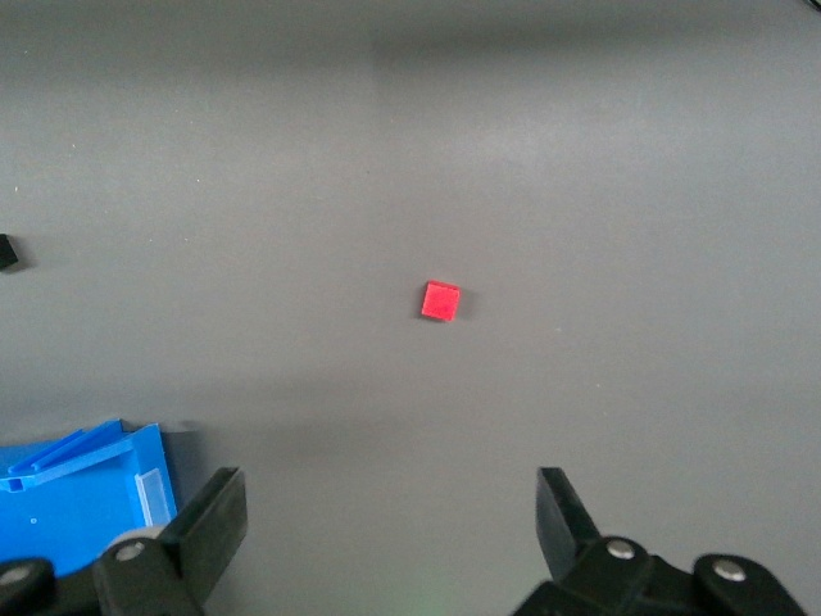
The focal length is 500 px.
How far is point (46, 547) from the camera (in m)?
0.639
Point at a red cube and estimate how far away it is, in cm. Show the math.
Pixel: (440, 304)
Endpoints: (437, 318), (445, 284)
Apparent size = √((445 − 437)² + (318 − 284)²) = 35 px
True size ≈ 4.0 cm
Depth = focal length × true size ÷ apparent size = 500 × 4.0 ÷ 35 = 57.1 cm
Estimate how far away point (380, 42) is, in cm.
54.0
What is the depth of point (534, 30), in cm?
53.4
